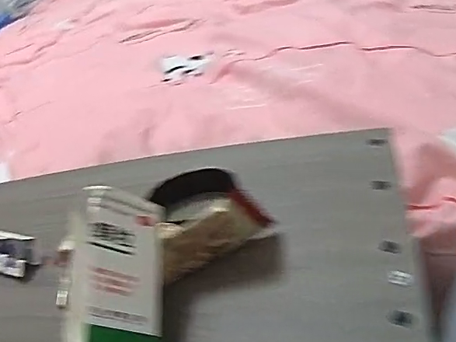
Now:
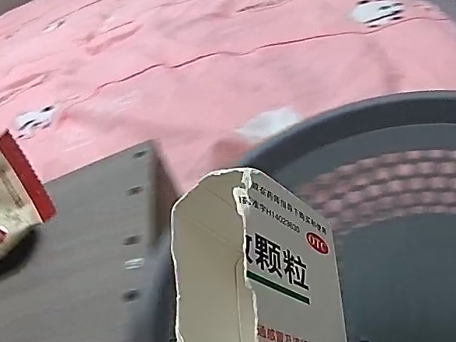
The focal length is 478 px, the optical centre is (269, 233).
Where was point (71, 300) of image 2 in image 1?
[308, 304]
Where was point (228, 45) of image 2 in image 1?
[419, 41]
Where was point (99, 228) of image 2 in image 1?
[336, 219]
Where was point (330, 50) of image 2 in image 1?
out of view
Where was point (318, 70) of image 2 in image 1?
out of view
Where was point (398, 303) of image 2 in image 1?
out of view
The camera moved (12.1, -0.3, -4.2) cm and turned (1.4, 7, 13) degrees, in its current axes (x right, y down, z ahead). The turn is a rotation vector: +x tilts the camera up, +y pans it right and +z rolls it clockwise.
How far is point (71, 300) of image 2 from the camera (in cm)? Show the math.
In image 1: (308, 304)
Lens distortion: too large to triangulate
Depth by eye ≈ 27.2 cm
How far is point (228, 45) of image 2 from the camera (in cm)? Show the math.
In image 1: (419, 41)
Lens distortion: too large to triangulate
Depth by eye ≈ 61.9 cm
